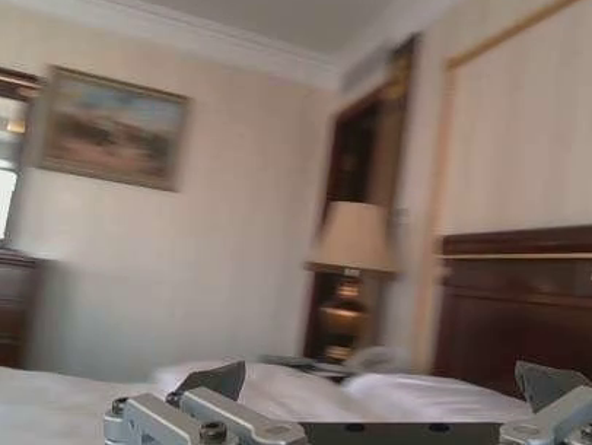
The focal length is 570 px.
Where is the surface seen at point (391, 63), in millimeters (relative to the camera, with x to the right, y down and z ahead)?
(509, -843, 3027)

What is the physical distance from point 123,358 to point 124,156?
1198 mm

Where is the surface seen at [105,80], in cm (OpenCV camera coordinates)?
(-111.9, -83.6, 354.1)

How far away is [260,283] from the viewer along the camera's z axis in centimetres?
372.9

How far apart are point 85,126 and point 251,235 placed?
1.169m

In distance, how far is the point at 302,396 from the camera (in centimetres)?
127.4

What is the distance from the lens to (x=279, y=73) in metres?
3.861

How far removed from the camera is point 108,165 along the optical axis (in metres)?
3.517

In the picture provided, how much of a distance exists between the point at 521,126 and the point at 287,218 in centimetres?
209.0

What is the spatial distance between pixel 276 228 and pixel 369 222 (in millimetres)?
1364

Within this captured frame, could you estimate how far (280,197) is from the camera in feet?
12.498

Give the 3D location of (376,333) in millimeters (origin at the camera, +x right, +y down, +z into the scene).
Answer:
(391, 536, 2717)

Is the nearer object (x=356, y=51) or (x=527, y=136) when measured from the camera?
(x=527, y=136)

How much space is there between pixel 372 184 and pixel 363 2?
100.8 cm

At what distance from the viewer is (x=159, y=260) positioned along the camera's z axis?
3.568 meters

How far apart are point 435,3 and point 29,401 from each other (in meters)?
2.421

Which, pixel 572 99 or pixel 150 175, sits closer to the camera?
pixel 572 99

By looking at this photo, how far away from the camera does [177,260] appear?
359.6cm

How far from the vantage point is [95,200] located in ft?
11.450

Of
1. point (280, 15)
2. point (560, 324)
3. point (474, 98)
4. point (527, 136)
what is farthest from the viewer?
point (280, 15)

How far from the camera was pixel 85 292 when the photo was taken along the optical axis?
344.0 cm

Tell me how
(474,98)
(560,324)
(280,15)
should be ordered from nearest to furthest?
(560,324) < (474,98) < (280,15)

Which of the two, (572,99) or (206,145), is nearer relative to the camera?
(572,99)
